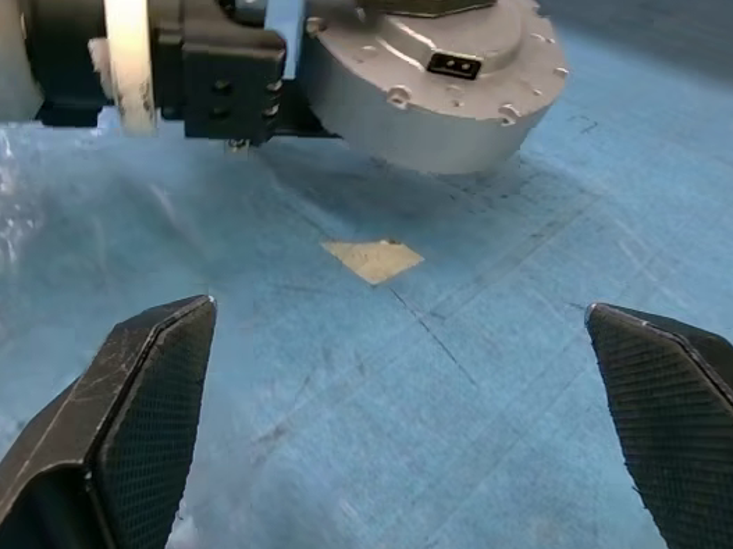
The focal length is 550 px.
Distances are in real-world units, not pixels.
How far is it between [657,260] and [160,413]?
188mm

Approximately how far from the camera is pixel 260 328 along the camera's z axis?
17.0 cm

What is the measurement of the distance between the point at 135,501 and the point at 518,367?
12.4 cm

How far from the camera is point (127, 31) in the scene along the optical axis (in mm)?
141

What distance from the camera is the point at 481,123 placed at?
0.573ft

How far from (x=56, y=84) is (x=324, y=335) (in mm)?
105

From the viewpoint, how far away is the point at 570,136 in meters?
0.27

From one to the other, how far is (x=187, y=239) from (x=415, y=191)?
9.2cm

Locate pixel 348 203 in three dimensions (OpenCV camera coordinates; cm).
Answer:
(-0.7, -2.8, 21.7)

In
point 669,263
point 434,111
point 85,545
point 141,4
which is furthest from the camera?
point 669,263

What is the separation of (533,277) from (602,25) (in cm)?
30.4

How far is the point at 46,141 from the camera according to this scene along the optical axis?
0.23 metres

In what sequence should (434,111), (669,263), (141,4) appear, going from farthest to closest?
1. (669,263)
2. (434,111)
3. (141,4)

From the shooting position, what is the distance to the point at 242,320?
172mm

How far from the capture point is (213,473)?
135mm

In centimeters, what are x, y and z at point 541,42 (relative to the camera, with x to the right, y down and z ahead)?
(6.4, -8.4, 20.1)

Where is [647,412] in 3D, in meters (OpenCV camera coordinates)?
(0.043, 0.021, 0.087)

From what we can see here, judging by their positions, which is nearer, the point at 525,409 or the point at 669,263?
the point at 525,409

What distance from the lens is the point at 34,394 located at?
146mm

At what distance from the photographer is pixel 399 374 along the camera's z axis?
0.530 ft

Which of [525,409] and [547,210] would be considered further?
[547,210]

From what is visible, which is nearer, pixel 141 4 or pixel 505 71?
pixel 141 4

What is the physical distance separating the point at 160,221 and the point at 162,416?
0.14 m
